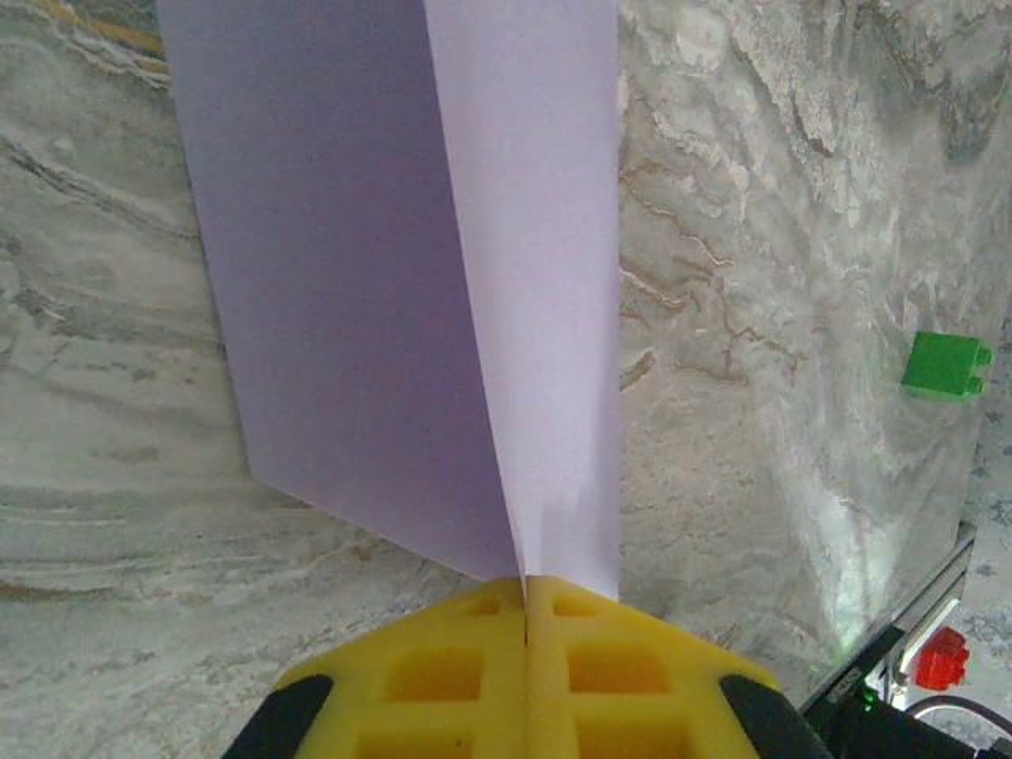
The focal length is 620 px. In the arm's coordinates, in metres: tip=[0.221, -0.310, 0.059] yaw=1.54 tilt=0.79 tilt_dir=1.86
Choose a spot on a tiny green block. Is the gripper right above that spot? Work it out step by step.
Tiny green block: at (943, 364)
Going straight down, the gripper lands at: (369, 520)
Offset right in the image ≈ 0.327 m
Offset up in the image ≈ -0.009 m (measured in the arm's xy plane; from this camera angle, the point appears above the landing spot)
Image right, in the arm's axes = (cos(yaw), sin(yaw)) = (cos(1.54), sin(1.54)) = (0.031, 1.000)
Image up, in the arm's axes = (-sin(yaw), cos(yaw)) = (-1.000, 0.031)
Move = offset right * image right + offset up * image up = 0.327 * (0.031, 1.000) + (-0.009) * (-1.000, 0.031) = (0.019, 0.327) m
New position = tip + move = (0.221, -0.310) + (0.019, 0.327) = (0.240, 0.017) m
Length of the move = sqrt(0.019^2 + 0.327^2) = 0.328 m
Lined up (within 0.02 m)? 0.328 >= 0.02, so no
